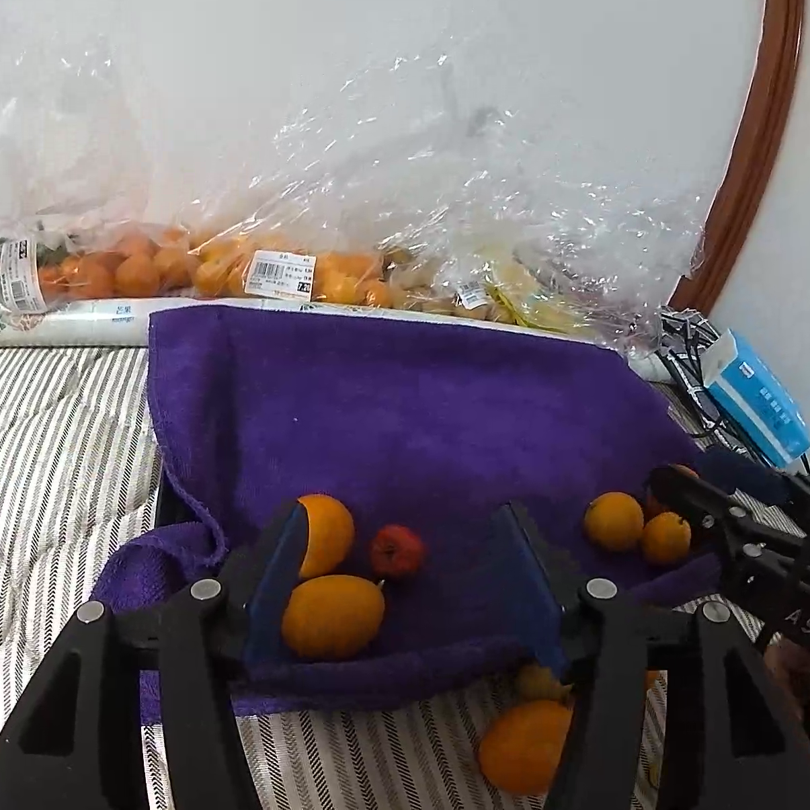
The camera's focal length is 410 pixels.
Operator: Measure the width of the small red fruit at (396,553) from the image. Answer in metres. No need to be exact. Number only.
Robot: 0.02
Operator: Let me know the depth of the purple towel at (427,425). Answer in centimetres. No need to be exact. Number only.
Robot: 25
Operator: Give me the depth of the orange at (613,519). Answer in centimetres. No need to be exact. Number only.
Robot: 19
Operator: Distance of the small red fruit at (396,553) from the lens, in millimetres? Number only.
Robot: 161
